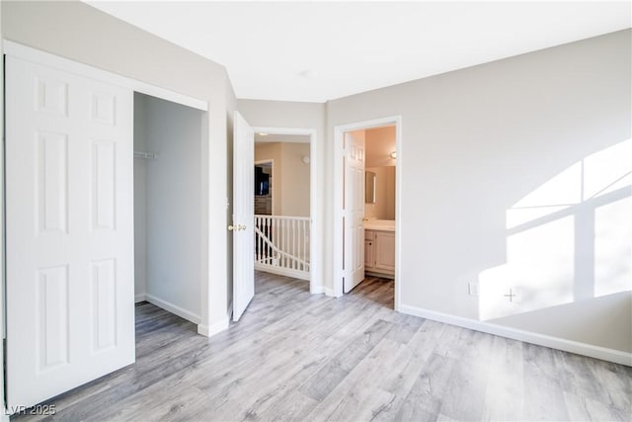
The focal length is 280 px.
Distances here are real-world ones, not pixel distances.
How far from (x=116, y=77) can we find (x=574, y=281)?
148 inches

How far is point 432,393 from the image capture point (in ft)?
5.89

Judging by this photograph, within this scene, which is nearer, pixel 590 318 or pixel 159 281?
pixel 590 318

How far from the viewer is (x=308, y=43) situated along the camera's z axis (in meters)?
2.25

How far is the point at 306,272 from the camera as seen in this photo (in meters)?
4.41

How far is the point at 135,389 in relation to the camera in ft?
5.94

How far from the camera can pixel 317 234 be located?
366 cm

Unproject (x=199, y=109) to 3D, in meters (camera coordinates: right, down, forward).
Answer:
(-1.02, -0.90, 2.46)

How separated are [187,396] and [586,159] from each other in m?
3.36

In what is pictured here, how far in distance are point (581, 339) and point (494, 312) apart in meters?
0.59

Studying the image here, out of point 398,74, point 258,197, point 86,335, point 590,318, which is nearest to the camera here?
point 86,335

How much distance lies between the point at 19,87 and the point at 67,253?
38.2 inches

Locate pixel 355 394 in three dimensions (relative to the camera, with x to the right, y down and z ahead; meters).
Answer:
(0.26, 1.17, 1.79)

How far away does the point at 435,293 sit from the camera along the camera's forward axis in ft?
9.46

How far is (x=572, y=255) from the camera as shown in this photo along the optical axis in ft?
7.41

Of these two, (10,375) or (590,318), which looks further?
(590,318)

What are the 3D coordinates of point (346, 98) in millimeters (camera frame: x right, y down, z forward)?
(370, -1381, 3428)

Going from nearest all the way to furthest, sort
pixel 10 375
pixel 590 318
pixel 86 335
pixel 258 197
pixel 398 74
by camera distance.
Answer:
pixel 10 375, pixel 86 335, pixel 590 318, pixel 398 74, pixel 258 197

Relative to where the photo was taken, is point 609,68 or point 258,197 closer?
point 609,68

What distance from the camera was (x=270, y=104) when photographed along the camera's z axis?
11.5 feet

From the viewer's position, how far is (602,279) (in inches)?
85.0

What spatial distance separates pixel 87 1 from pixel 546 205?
3.62 m

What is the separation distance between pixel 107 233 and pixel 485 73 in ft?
11.1
